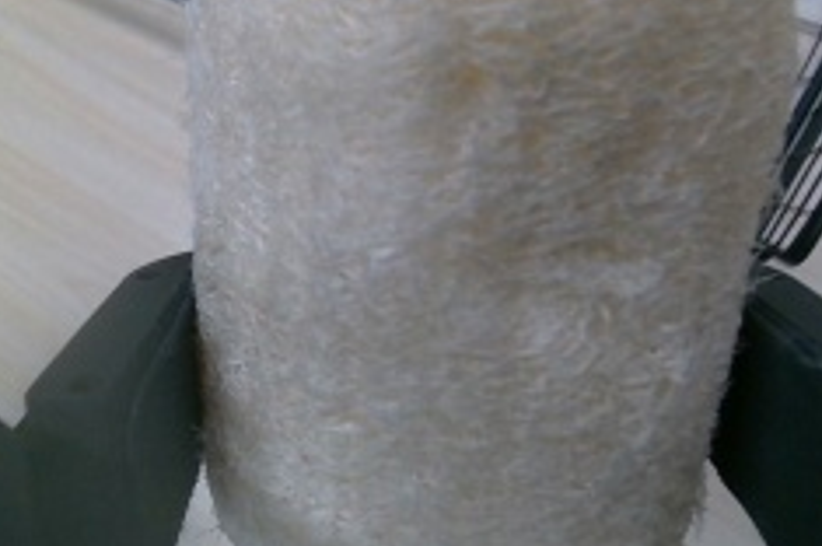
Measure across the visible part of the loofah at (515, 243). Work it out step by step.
Real size ≈ 5.3 cm
Edges: (194, 243), (750, 243)
Size in pixels = 750 - 194 = 556 px
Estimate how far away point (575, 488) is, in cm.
7.3
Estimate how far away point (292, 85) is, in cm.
6.3
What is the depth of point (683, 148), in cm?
6.2
